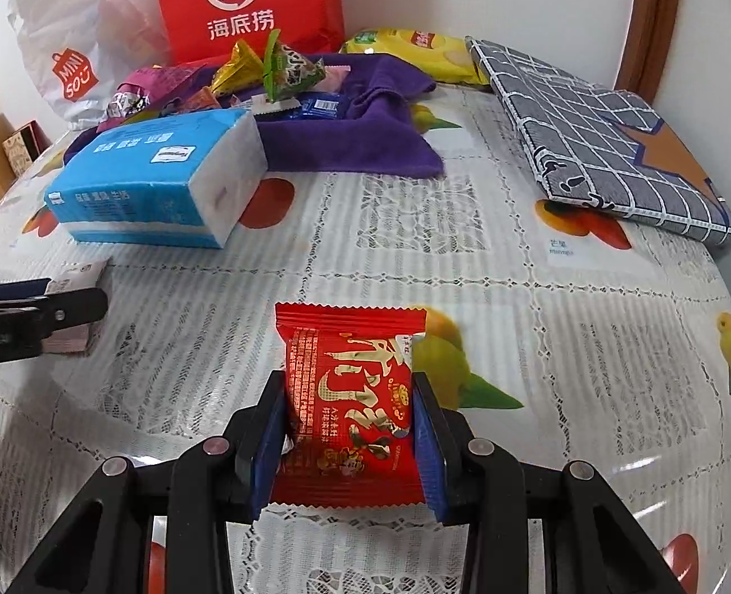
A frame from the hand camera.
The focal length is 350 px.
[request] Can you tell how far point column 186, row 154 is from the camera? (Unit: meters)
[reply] Looks like 0.160 m.
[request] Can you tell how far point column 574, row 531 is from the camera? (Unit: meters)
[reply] Looks like 0.049 m.
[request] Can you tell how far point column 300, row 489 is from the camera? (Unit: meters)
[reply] Looks like 0.094 m.
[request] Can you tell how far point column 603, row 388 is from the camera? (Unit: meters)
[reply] Looks like 0.136 m.
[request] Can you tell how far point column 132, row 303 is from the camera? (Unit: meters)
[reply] Looks like 0.170 m.
